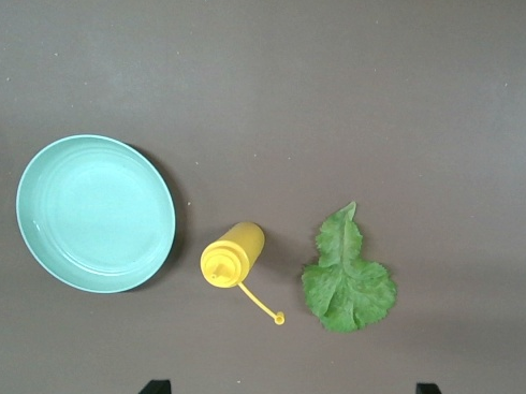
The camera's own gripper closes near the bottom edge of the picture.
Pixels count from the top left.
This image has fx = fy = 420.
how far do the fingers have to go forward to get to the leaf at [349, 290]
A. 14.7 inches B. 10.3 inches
A. 14.7 inches

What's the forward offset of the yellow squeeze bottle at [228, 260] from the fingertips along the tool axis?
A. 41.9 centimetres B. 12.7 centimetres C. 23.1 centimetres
C. 23.1 centimetres

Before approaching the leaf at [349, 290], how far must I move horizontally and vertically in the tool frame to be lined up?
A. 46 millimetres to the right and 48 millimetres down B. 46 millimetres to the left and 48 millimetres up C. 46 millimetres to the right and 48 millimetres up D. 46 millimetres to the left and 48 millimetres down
A. 46 millimetres to the right and 48 millimetres down

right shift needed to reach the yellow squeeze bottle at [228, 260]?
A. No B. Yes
A. No

